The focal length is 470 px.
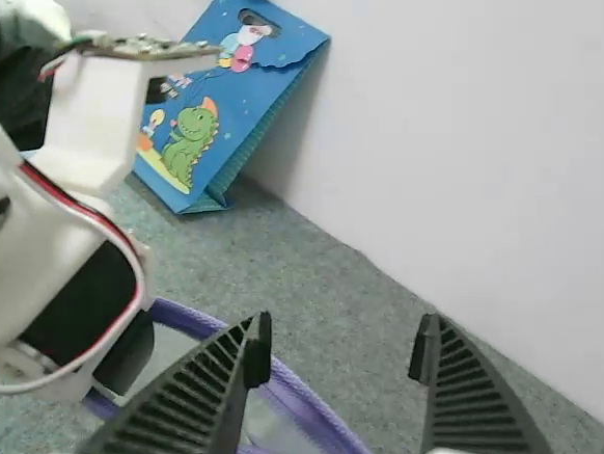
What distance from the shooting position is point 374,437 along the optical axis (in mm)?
357

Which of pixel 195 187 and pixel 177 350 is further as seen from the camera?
pixel 195 187

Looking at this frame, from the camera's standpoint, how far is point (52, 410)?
324 millimetres

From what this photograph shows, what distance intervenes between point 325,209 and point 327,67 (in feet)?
0.534

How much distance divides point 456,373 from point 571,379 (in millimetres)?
407

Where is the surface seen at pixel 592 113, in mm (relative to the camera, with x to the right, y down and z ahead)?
(229, -89, 375)

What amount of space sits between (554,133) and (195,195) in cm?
37.1

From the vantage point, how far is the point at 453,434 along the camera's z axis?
0.270ft

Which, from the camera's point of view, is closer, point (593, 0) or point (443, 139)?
point (593, 0)

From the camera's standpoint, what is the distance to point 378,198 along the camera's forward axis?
518 millimetres

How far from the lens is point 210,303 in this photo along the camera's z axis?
17.20 inches

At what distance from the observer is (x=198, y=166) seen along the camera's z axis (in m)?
0.558

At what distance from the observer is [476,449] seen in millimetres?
79

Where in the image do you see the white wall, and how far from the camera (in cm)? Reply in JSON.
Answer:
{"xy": [468, 139], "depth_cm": 44.2}

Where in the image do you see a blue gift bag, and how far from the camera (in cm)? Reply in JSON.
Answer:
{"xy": [224, 99], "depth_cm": 56.2}

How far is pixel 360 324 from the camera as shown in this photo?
451 mm

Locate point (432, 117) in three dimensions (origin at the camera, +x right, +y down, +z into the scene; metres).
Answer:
(0.126, -0.106, 0.460)

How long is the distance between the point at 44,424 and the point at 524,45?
0.464 meters
